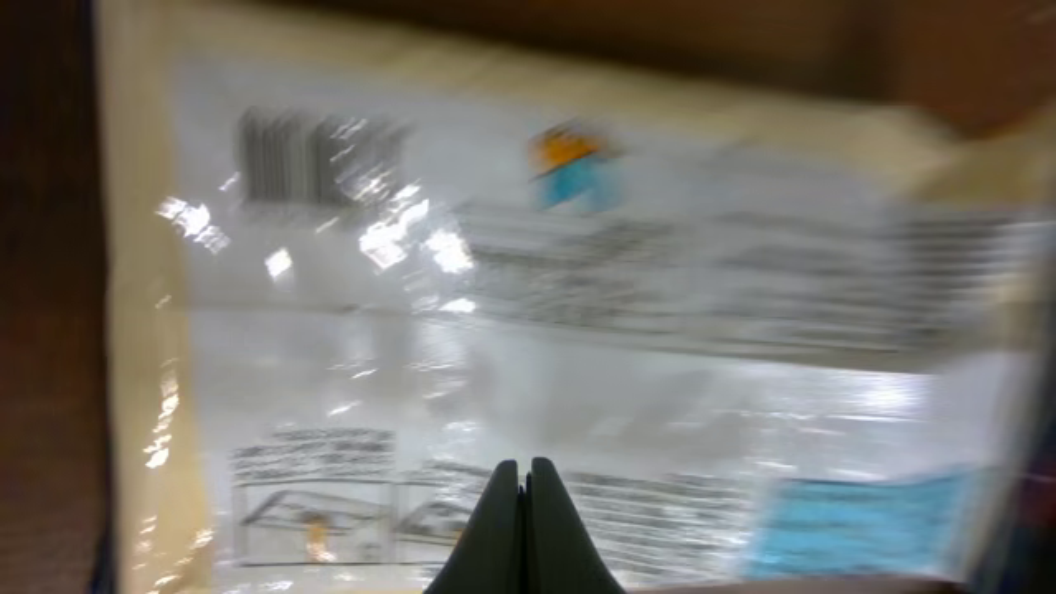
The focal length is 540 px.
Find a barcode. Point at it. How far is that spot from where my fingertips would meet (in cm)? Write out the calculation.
Where the fingertips would meet: pixel (523, 487), depth ~ 9.5 cm
Barcode: pixel (317, 162), depth ~ 11.6 cm
Forward = object depth - fingertip depth = 11.6 - 9.5 = 2.1 cm
Right of the fingertips ~ -4.5 cm
Down from the fingertips ~ -6.3 cm
Straight-line distance = sqrt(forward**2 + right**2 + down**2) = sqrt(2.1**2 + (-4.5)**2 + (-6.3)**2) = 8.0 cm
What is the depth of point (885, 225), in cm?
15.1
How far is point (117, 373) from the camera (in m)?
0.12
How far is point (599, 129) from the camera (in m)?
0.13
